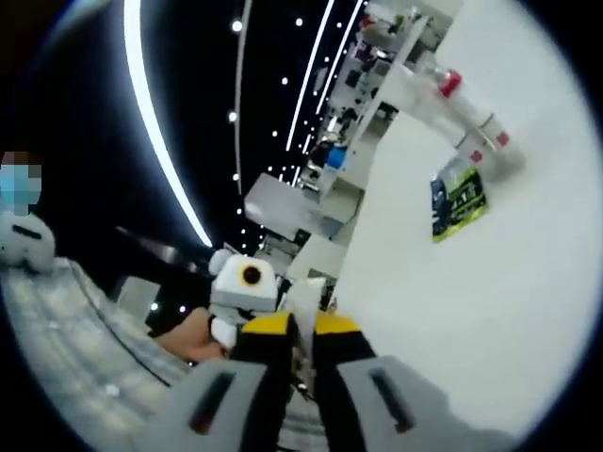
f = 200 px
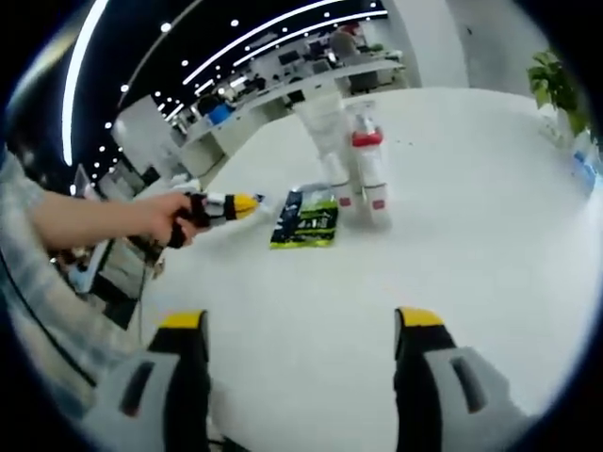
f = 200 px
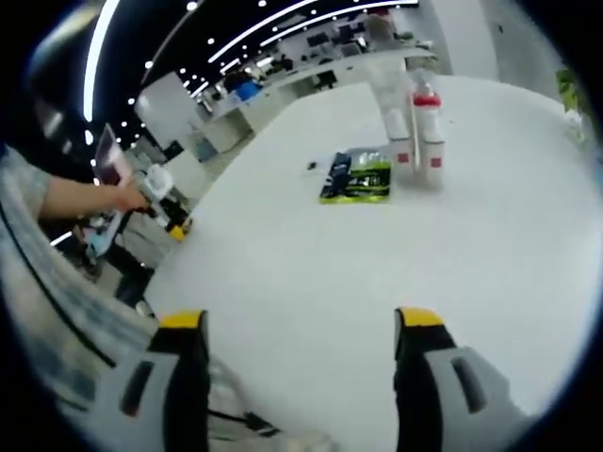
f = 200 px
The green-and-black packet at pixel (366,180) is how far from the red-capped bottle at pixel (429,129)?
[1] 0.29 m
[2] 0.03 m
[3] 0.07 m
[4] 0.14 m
4
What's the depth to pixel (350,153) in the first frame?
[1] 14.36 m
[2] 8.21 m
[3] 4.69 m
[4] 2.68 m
4
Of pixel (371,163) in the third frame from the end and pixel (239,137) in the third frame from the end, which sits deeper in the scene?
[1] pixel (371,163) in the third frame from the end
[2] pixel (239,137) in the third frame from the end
2
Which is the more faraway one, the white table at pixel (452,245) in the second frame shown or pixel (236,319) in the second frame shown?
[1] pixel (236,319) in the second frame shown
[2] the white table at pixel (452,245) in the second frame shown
1
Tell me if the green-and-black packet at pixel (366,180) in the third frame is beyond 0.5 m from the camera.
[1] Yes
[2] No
2
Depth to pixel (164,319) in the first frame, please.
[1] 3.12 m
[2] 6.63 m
1
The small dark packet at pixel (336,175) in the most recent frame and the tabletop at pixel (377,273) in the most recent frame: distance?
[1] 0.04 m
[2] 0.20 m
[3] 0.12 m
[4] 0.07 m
2
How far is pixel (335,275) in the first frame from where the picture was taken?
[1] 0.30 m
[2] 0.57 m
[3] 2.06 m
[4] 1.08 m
3
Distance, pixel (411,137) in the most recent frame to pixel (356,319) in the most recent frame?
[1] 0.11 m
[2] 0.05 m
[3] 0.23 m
3
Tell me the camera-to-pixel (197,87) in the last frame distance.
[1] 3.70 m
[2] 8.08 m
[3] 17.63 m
1
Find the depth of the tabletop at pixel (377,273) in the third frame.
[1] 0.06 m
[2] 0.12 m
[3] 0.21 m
3
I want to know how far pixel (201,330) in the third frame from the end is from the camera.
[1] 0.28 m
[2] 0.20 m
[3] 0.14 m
2
